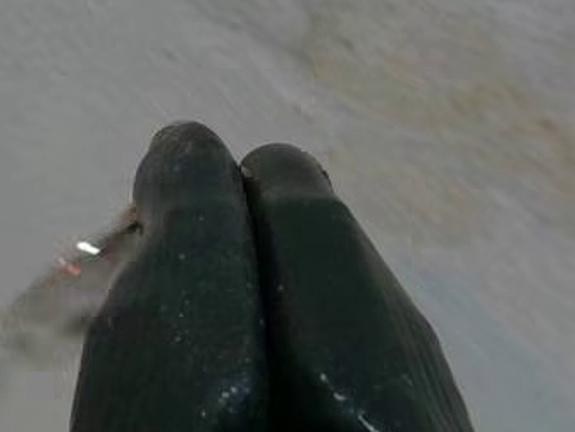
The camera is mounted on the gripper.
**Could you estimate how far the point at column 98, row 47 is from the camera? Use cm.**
18.4 cm

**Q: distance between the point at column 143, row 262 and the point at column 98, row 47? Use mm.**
132 mm

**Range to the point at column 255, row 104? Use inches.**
7.0 in

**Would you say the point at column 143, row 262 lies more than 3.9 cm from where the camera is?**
Yes

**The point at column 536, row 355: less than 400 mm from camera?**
Yes

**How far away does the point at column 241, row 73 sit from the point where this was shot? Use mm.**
174 mm

